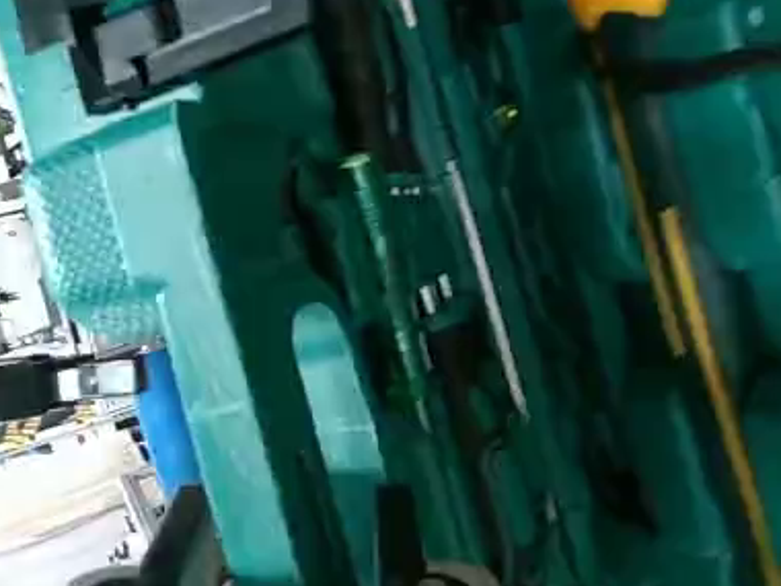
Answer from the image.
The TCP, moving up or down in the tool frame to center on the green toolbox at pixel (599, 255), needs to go 3.2 centimeters up.
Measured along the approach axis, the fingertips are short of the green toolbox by 14.8 centimeters.
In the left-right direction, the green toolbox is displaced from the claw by 10.5 centimeters right.
